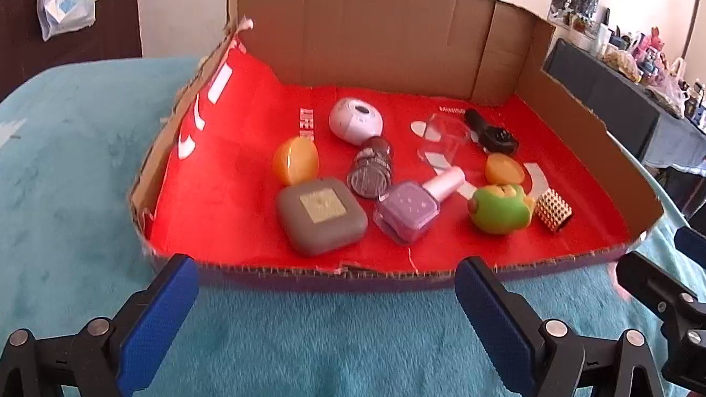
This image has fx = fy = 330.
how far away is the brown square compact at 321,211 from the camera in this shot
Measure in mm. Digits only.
190
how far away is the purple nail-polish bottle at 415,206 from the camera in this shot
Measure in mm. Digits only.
198
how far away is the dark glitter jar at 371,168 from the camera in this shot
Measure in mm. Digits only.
213
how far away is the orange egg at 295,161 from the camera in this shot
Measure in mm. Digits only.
211
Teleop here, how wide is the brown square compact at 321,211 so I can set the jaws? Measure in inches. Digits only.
1.9
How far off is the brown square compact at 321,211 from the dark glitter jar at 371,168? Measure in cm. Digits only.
4.7
